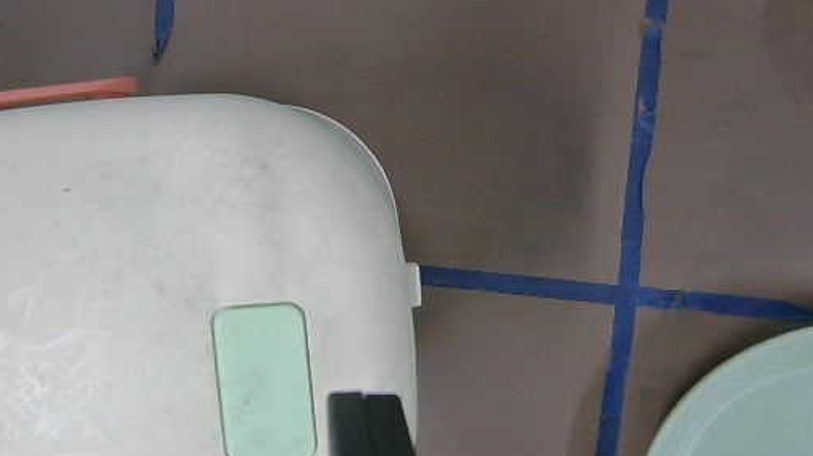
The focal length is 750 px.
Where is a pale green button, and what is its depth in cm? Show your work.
Position in the image: (260, 339)
Endpoints: (217, 389), (311, 380)
Span in pixels = sqrt((311 - 217)^2 + (389 - 380)^2) = 94 px
Physical span ≈ 2.5 cm
Distance = focal length * physical span / span in pixels = 750 * 2.5 / 94 = 19.9 cm
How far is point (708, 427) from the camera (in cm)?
35.6
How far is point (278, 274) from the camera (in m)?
0.200
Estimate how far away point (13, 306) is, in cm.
20.6
